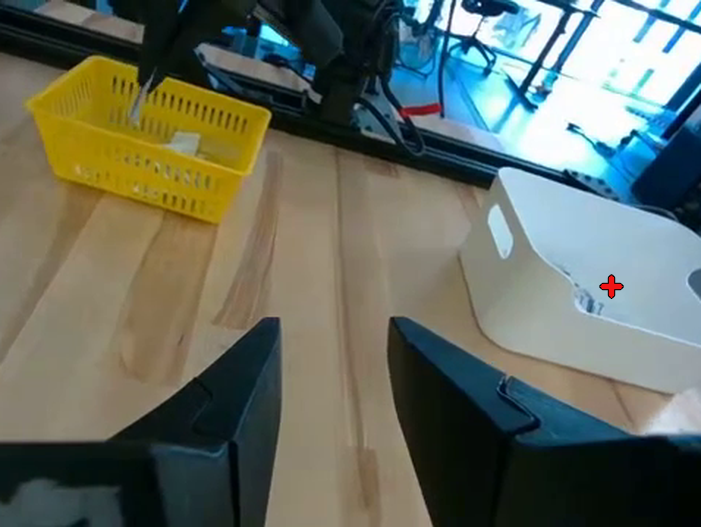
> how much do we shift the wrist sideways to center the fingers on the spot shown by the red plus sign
Right 27.8 centimetres
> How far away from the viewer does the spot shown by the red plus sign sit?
44.6 centimetres
